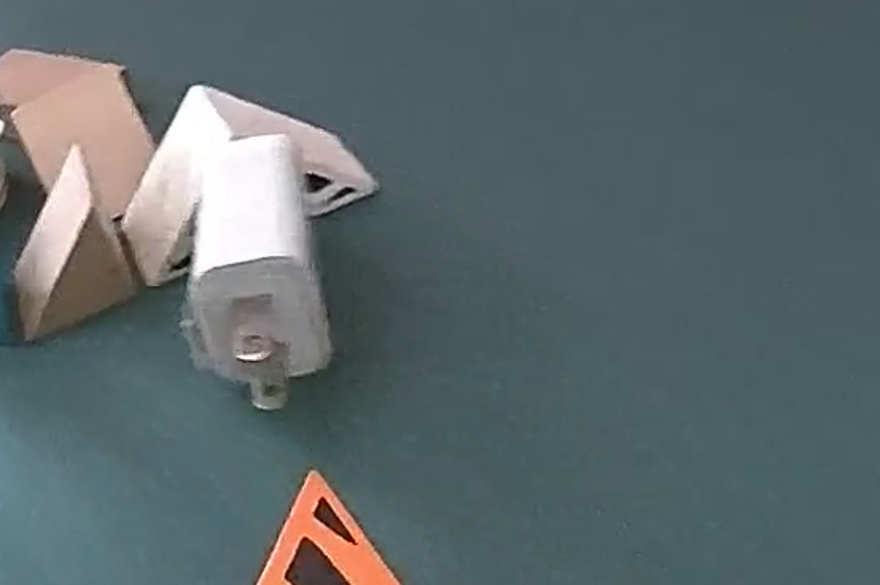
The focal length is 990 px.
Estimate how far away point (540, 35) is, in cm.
26.4
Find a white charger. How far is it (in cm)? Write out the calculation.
Pixel: (252, 288)
Opposite edges: (189, 283), (313, 263)
Size in pixels = √((313 - 189)² + (283 - 263)²) = 126 px
True size ≈ 2.2 cm
Distance from the camera = focal length · true size / size in pixels = 990 · 2.2 / 126 = 17.3 cm
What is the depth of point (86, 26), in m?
0.325
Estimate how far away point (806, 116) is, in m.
0.221
